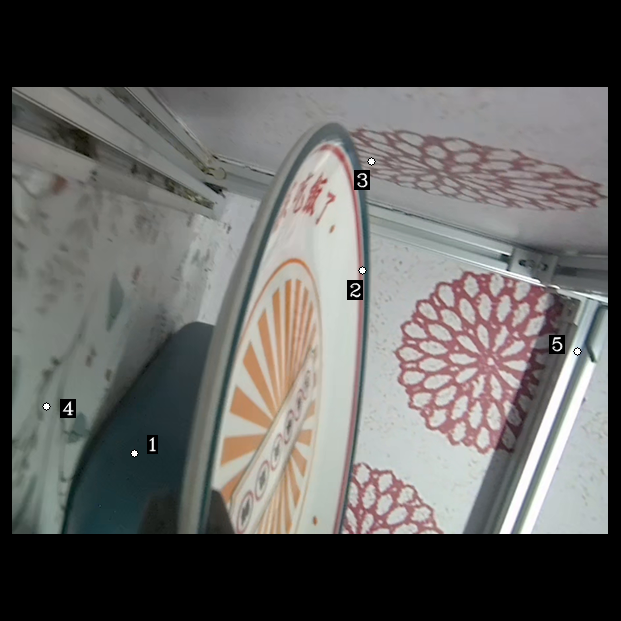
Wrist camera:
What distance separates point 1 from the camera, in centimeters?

21.9 centimetres

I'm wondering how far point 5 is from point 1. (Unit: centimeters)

53.8 centimetres

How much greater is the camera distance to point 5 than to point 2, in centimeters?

38.7 centimetres

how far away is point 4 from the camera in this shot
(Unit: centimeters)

15.0 centimetres

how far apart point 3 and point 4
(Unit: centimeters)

28.9 centimetres

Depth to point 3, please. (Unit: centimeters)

35.8 centimetres

